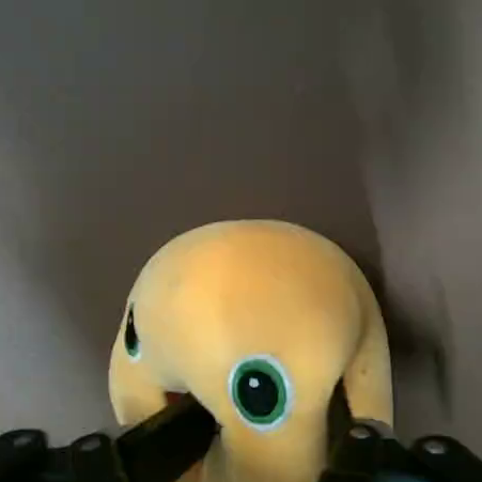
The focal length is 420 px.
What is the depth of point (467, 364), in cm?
19.2
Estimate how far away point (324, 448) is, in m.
0.13
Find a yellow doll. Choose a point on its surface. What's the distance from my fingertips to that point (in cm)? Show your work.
Where the fingertips would meet: pixel (267, 397), depth ≈ 15.6 cm
Yellow doll: pixel (250, 315), depth ≈ 12.6 cm
Ahead = object depth − fingertip depth = 12.6 − 15.6 = -3.0 cm
Right of the fingertips ≈ -0.4 cm
Down from the fingertips ≈ -3.4 cm
Straight-line distance = √(ahead² + right² + down²) = √((-3.0)² + (-0.4)² + (-3.4)²) = 4.6 cm
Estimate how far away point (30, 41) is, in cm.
15.4
